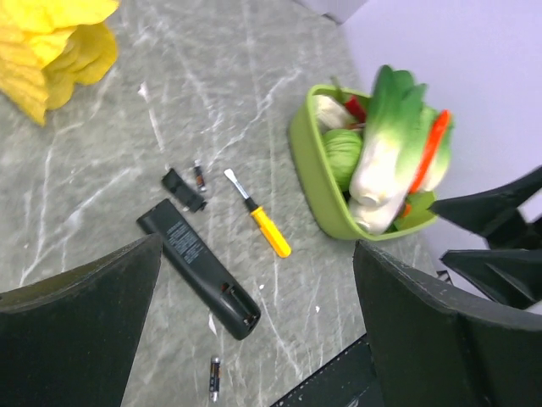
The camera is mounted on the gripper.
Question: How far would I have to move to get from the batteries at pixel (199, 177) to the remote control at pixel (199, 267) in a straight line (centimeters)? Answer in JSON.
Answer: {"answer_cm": 12.0}

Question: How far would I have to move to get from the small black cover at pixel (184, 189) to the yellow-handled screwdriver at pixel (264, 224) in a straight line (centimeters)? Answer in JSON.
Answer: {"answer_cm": 12.1}

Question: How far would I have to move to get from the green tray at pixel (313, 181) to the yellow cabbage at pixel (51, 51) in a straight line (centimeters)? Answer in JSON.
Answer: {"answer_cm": 36.7}

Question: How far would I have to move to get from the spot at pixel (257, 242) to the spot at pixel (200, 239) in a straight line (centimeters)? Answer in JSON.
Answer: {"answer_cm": 9.8}

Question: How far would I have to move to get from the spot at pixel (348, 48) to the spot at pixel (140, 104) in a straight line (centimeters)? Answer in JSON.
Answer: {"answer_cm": 65.8}

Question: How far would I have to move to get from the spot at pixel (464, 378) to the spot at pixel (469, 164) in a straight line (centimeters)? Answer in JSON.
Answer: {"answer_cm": 78.7}

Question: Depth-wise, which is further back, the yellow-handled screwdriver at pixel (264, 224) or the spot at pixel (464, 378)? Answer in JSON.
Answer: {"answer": "yellow-handled screwdriver at pixel (264, 224)"}

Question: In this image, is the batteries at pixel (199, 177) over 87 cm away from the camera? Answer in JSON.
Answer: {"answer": false}

